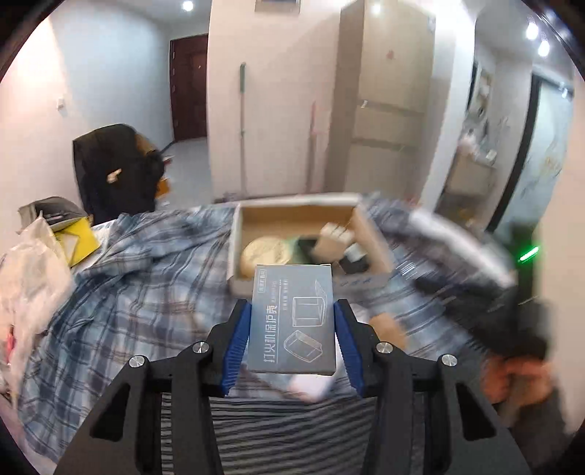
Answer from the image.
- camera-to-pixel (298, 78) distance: 131 centimeters.
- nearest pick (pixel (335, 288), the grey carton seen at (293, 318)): The grey carton seen at (293, 318).
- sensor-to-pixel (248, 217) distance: 44 centimeters.
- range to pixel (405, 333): 28 centimeters.
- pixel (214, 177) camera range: 174 centimeters.
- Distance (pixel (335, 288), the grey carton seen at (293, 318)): 21 centimeters.
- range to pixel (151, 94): 235 centimeters.
